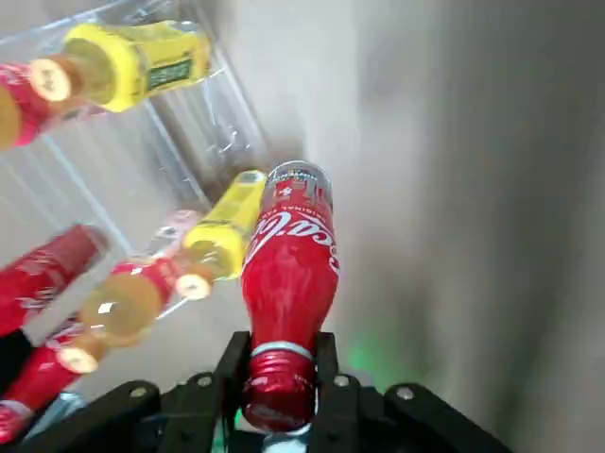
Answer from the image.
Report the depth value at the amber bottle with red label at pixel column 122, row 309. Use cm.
33.0 cm

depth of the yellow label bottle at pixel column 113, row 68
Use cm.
28.8 cm

